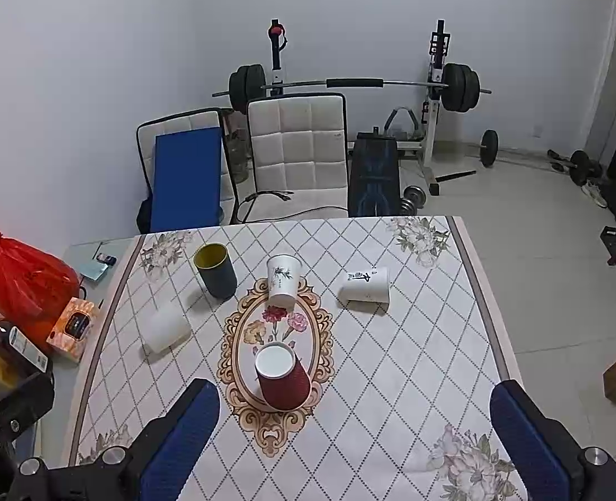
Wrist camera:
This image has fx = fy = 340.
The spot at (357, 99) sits 2.4 m from the camera.
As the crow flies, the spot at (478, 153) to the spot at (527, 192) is 0.6 m.
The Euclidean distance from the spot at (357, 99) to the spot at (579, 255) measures 2.0 m.
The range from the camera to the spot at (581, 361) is 1.3 m.
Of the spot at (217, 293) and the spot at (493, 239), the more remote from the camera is the spot at (493, 239).
